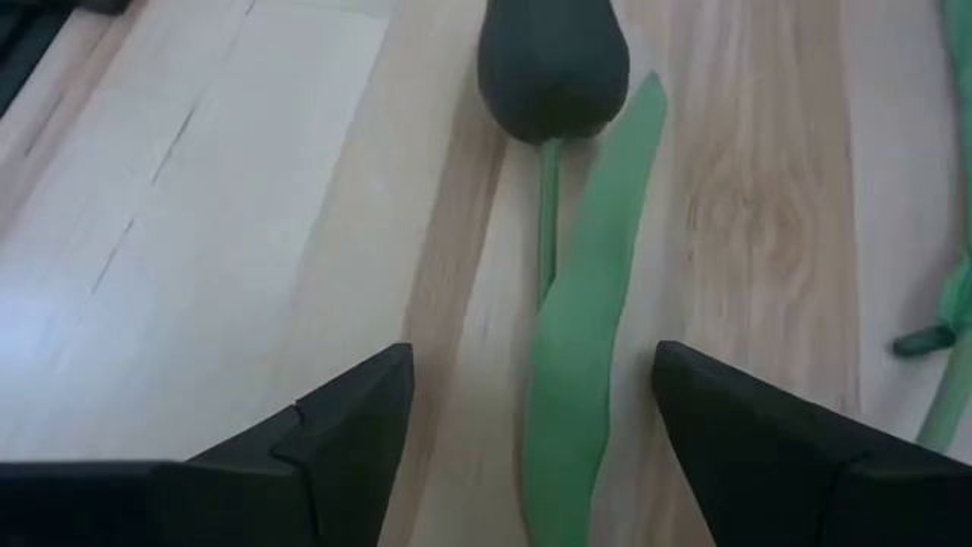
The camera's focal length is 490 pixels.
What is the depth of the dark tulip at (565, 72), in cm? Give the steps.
True size ≈ 3.5 cm
Endpoints: (477, 72), (629, 72)
Apparent size = 629 − 477 = 152 px
Distance from the camera = focal length × true size ÷ apparent size = 490 × 3.5 ÷ 152 = 11.3 cm
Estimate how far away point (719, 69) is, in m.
0.136
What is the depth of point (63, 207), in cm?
12.4
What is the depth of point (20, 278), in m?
0.118
